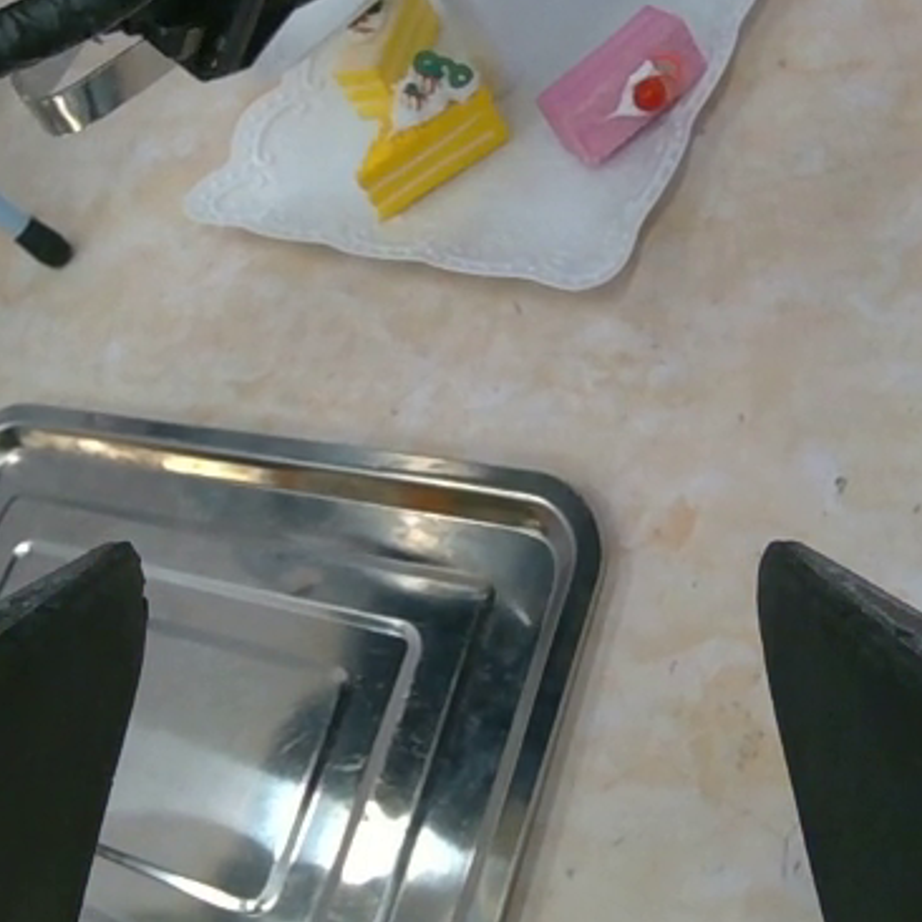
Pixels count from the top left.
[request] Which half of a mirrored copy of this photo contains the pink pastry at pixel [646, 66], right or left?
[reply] Left
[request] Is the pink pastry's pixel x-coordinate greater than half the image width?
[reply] Yes
